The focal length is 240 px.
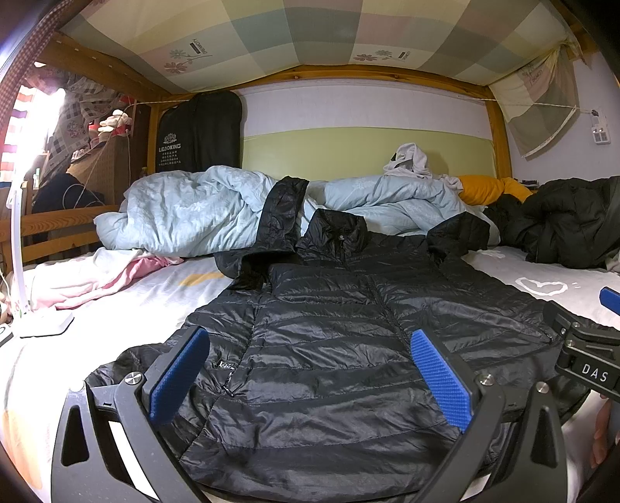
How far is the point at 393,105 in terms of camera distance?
100.7cm

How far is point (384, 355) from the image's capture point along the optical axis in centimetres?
21.0

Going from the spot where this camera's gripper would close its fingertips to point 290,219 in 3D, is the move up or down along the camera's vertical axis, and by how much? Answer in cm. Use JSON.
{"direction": "up", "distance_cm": 15.5}

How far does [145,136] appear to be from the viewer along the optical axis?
1019mm

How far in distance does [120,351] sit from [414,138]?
1369 mm

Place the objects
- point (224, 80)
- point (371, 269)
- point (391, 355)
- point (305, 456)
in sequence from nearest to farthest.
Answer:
point (305, 456), point (391, 355), point (371, 269), point (224, 80)

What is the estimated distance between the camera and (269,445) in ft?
0.386

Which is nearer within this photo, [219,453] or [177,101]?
[219,453]

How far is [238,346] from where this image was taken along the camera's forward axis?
0.245 meters

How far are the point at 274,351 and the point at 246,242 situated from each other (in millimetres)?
613

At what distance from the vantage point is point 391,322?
0.278m

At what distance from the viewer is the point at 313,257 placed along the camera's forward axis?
2.093 ft

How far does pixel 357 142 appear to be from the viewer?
1066mm

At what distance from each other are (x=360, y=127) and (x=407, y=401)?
1.205m

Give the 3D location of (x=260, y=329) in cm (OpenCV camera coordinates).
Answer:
(-6.0, 8.6, 28.0)

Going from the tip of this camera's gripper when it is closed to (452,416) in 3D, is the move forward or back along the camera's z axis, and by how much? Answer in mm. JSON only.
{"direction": "back", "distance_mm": 72}

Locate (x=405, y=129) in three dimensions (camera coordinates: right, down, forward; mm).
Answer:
(499, -675, 1036)

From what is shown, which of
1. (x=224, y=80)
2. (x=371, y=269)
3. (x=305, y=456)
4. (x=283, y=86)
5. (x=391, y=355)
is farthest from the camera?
(x=283, y=86)

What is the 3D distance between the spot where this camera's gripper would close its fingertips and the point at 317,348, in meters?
0.110

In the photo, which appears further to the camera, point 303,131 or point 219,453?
point 303,131

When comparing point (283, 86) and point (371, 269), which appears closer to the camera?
point (371, 269)

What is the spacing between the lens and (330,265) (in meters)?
0.591

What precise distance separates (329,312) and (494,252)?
0.712 metres

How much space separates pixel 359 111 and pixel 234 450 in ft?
4.291

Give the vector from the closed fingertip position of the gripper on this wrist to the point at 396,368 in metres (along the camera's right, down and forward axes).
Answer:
(0.077, 0.061, 0.053)

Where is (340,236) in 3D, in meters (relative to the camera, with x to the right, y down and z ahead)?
(0.087, -0.064, 0.663)

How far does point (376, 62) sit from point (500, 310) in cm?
118.9
